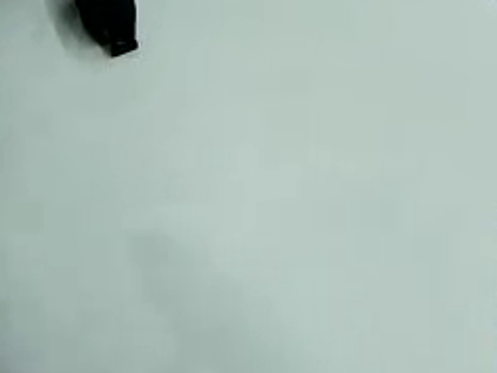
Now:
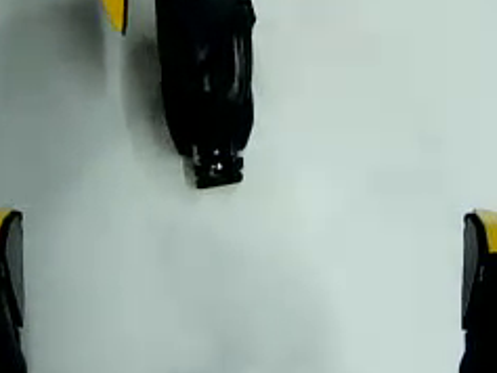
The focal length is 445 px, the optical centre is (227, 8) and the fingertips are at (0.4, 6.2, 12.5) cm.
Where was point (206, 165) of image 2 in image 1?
[114, 39]
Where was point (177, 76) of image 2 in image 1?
out of view
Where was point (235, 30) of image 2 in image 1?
out of view
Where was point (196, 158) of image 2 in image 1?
[107, 38]
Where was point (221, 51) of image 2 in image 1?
out of view
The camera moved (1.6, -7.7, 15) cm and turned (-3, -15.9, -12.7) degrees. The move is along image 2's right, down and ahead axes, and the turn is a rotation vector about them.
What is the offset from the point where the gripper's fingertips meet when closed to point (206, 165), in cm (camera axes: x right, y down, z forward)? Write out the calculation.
Same point in image 1: (114, 39)
Lens distortion: small
Without the rotation = (114, 39) rotated by (3, 15.9, 12.7) degrees = (238, 4)
Shift in y = 4 - 165 = -161 px
Pixels from centre = 4 - 8 = -4 px
Depth = (focal length * move down - pixels from centre * move ahead) / shift = (445 * (-7.7) - (-4) * 15) / (-161) = (-3426.5 - (-60)) / (-161) = -3366.5 / (-161) = 20.9 cm
Right of the camera: about -1.0 cm
Down from the camera: about 7.7 cm
Offset = (right, down, depth) - fingertips = (-1.0, 7.7, 20.9) - (0.4, 6.2, 12.5) = (-1.4, 1.5, 8.4) cm
Would the fingertips close on that exact spot? no
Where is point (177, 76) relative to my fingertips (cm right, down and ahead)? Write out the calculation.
Same point in image 1: out of view, so can't triangulate
Depth by eye: about 19.5 cm
Right of the camera = (x - centre x) * depth / focal length = (177 - 227) * 19.5 / 445 = -2.2 cm
Down from the camera = (y - centre y) * depth / focal length = (76 - 8) * 19.5 / 445 = 3.0 cm
Offset = (right, down, depth) - fingertips = (-2.2, 3.0, 19.5) - (0.4, 6.2, 12.5) = (-2.6, -3.2, 7.0) cm
Would the fingertips close on that exact spot? no
